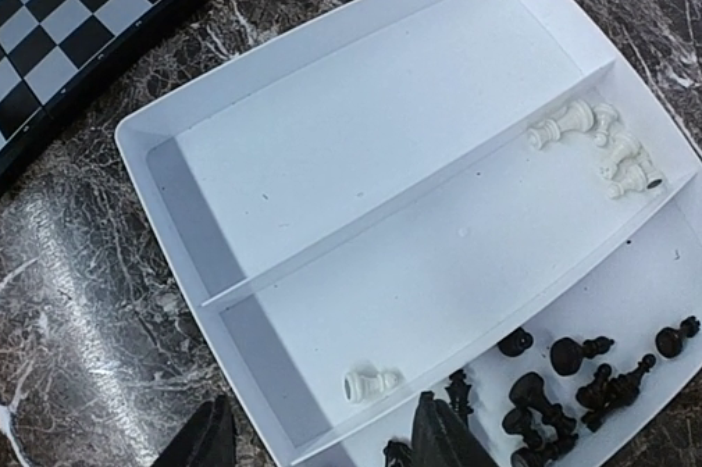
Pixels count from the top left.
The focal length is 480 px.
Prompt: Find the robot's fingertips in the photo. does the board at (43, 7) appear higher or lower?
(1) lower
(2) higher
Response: 2

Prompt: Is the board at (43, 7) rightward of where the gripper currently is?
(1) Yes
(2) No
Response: 2

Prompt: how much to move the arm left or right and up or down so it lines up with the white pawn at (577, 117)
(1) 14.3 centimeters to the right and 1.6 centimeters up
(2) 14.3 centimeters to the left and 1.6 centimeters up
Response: 1

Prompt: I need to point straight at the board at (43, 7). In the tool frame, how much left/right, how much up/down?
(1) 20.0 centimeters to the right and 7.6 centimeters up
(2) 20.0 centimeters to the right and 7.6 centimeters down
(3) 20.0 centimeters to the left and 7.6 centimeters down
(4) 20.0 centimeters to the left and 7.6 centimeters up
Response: 4

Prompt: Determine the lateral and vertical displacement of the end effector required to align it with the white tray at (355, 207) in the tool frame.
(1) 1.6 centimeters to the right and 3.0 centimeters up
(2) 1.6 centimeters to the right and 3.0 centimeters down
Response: 2

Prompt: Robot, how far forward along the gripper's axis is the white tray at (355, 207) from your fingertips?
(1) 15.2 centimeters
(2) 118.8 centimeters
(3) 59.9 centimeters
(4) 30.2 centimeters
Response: 1

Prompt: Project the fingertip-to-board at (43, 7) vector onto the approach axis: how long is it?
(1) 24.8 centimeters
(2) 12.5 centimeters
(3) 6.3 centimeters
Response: 1

